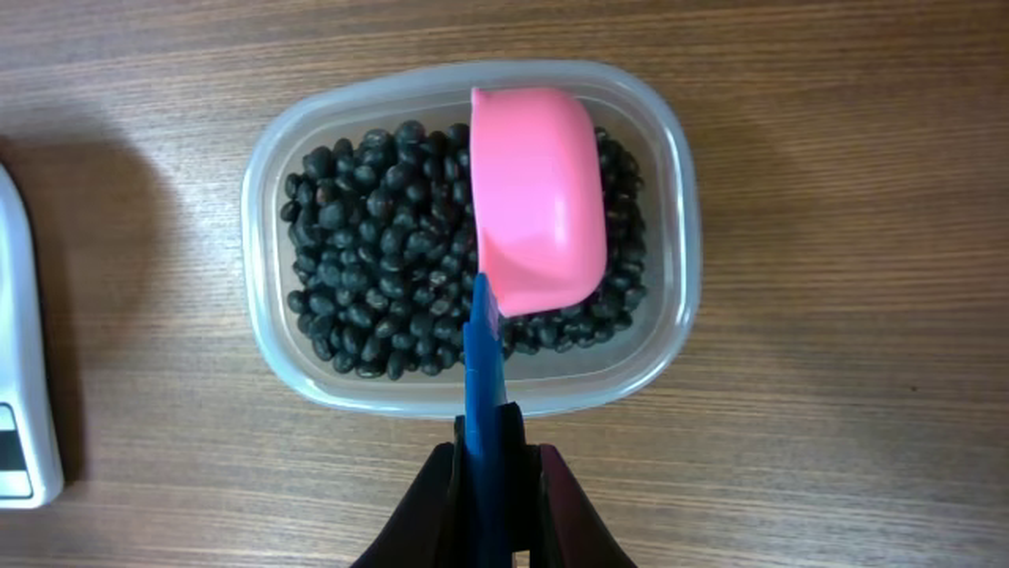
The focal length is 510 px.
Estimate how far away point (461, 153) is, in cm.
19.4
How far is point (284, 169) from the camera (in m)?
0.19
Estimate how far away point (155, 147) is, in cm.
27.2
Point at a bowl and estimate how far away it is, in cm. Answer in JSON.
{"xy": [576, 379], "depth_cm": 17.8}
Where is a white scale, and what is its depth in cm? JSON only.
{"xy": [29, 455], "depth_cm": 27.1}
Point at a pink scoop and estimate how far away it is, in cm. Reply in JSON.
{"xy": [538, 186], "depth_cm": 13.6}
